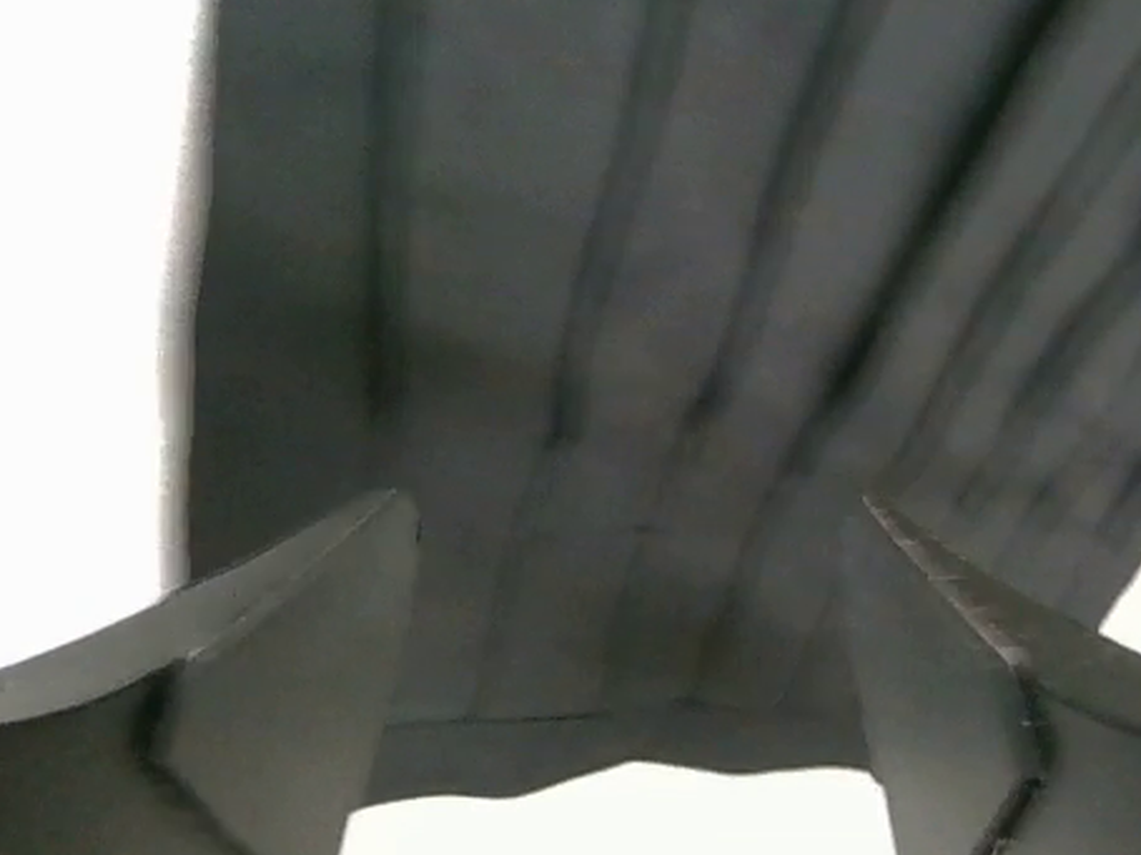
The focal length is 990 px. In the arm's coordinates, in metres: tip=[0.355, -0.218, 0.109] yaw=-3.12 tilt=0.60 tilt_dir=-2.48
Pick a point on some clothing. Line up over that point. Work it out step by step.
Clothing: pixel (703, 171)
Spot straight below the gripper: (444, 298)
Gap right in the image ≈ 0.065 m
Gap up in the image ≈ 0.019 m
Image right, in the arm's axes = (cos(yaw), sin(yaw)) = (cos(-3.12), sin(-3.12)) = (-1.000, -0.022)
Image up, in the arm's axes = (-sin(yaw), cos(yaw)) = (0.022, -1.000)
Move = gap right · image right + gap up · image up = 0.065 · (-1.000, -0.022) + 0.019 · (0.022, -1.000) = (-0.065, -0.020) m
Target = tip + move = (0.355, -0.218) + (-0.065, -0.020) = (0.290, -0.238) m
Distance to move = √((-0.065)² + (-0.020)²) = 0.068 m
Lined up before moving (within 0.02 m)? 0.068 ≥ 0.02, so no
